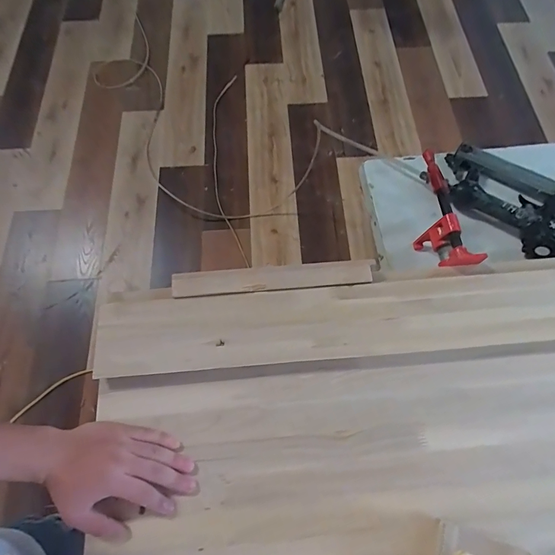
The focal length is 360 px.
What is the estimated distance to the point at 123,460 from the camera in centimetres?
40.5

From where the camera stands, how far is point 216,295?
1.590 feet

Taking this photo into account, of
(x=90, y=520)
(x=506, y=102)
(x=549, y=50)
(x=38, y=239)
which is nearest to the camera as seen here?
(x=90, y=520)

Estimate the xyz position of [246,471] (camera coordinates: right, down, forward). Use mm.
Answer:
(-37, 230, 431)

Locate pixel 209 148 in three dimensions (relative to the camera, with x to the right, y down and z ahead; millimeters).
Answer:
(-315, -594, 1674)

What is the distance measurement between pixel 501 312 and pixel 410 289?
0.122m

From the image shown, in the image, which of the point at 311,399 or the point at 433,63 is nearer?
the point at 311,399

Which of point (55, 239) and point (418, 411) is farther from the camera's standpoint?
point (55, 239)

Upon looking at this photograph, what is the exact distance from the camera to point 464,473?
1.404 ft

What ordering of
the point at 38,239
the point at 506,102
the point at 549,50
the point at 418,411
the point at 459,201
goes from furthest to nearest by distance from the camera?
the point at 549,50
the point at 506,102
the point at 38,239
the point at 459,201
the point at 418,411

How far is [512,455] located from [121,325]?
508 millimetres

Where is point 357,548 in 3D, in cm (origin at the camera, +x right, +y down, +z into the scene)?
(8.9, 30.0, 40.3)

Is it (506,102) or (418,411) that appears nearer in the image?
(418,411)

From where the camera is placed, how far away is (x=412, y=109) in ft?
5.603

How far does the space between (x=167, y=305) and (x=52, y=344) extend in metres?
1.079

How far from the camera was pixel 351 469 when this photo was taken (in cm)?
43.3

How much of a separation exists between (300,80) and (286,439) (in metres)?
1.961

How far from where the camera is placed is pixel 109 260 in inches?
56.25

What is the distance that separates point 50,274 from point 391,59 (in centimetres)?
196.2

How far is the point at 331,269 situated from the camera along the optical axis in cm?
50.1

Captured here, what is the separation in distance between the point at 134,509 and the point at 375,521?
0.273 metres

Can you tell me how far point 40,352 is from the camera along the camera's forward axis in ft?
4.243

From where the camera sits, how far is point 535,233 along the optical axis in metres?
0.591
